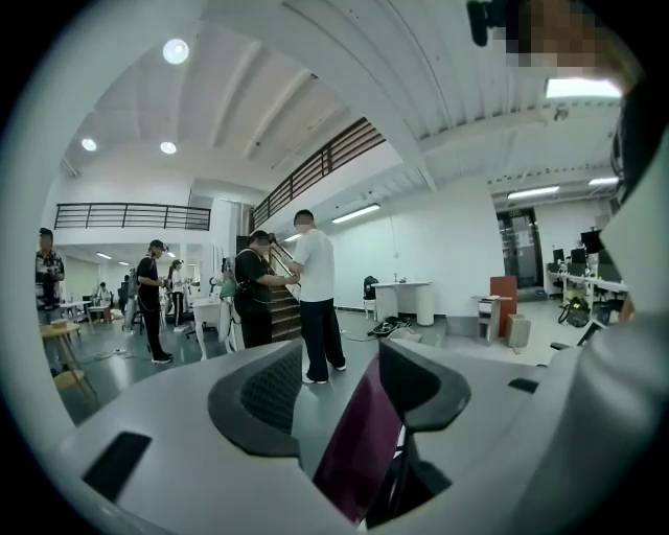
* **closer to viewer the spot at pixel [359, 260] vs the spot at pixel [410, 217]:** The spot at pixel [410, 217]
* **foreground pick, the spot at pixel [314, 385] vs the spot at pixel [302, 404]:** The spot at pixel [302, 404]
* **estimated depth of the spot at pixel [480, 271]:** 2.1 m
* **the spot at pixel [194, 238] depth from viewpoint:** 4.0 m
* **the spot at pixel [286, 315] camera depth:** 2.7 m
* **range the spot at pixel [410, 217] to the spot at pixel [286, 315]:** 3.0 m
